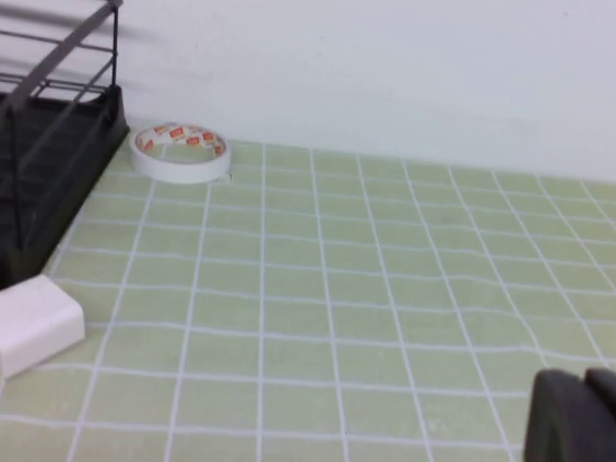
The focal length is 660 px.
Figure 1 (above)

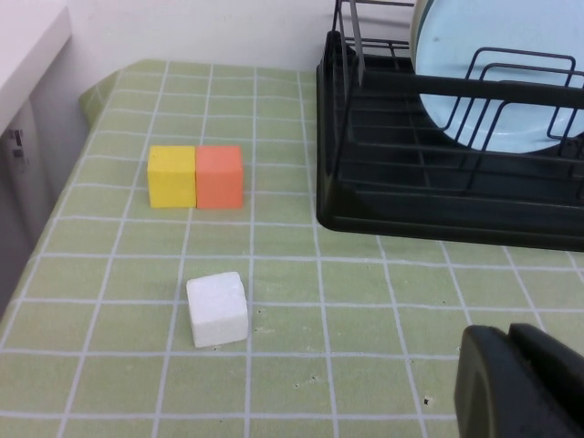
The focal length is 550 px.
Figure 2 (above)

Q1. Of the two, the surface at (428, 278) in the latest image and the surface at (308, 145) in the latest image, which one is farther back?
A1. The surface at (308, 145) in the latest image.

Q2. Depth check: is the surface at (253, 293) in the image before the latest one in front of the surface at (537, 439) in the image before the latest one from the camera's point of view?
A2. Nope.

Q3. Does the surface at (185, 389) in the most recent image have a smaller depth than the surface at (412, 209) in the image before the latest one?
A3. Yep.

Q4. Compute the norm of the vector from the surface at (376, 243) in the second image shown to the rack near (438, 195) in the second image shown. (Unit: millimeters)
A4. 62 millimetres.

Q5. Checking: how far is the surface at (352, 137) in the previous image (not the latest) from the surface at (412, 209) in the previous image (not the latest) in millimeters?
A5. 122 millimetres.

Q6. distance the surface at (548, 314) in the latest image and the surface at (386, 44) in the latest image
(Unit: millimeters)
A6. 405 millimetres.

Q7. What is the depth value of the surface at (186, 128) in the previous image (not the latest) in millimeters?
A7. 658 millimetres.

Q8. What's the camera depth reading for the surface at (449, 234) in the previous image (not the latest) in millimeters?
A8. 585 millimetres.

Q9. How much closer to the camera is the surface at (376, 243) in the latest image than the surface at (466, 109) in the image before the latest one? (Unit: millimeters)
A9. 247 millimetres.

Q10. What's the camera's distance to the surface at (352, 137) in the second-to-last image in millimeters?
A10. 694 millimetres.

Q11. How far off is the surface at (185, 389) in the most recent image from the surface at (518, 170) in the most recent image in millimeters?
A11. 348 millimetres.

